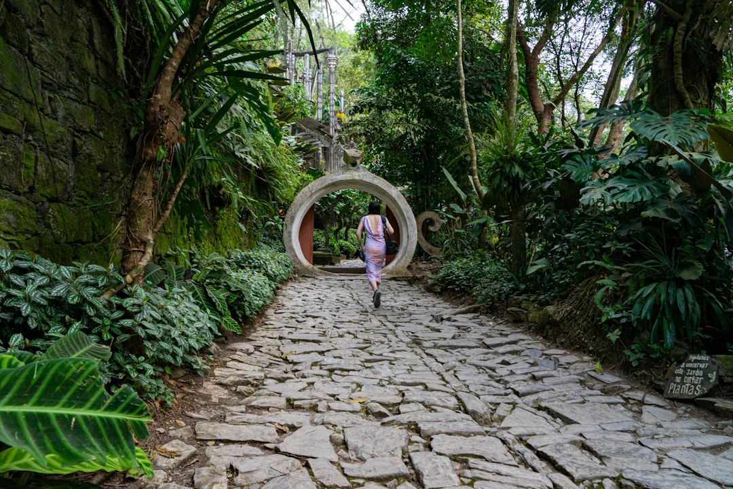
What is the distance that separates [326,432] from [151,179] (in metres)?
1.83

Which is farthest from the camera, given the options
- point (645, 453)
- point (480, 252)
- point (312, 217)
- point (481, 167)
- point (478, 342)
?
point (312, 217)

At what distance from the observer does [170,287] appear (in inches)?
132

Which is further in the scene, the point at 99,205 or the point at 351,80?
the point at 351,80

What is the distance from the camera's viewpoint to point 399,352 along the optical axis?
4465 mm

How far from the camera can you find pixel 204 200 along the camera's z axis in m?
5.89

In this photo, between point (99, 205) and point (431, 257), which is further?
point (431, 257)

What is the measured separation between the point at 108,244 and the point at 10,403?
2.27 meters

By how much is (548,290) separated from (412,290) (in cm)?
411

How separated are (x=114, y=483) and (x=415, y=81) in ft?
36.9

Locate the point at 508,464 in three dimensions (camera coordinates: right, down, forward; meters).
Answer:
(0.70, 1.08, 2.33)

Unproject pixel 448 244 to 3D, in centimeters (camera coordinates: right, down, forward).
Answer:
(181, 1, 1041)

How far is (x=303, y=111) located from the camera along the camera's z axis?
1602cm

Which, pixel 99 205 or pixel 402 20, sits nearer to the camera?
pixel 99 205

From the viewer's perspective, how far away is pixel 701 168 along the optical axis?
139 inches

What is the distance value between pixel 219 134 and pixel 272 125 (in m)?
0.43

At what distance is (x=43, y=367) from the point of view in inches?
54.8

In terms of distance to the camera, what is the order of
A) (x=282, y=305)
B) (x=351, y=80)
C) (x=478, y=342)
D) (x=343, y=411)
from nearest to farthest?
(x=343, y=411)
(x=478, y=342)
(x=282, y=305)
(x=351, y=80)

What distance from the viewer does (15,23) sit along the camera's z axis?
2.52 meters

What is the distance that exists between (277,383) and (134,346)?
3.72 feet

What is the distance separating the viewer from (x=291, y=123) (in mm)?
10719

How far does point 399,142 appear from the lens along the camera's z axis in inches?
479

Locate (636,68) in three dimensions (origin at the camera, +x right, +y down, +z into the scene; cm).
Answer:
(322, -209, 564)
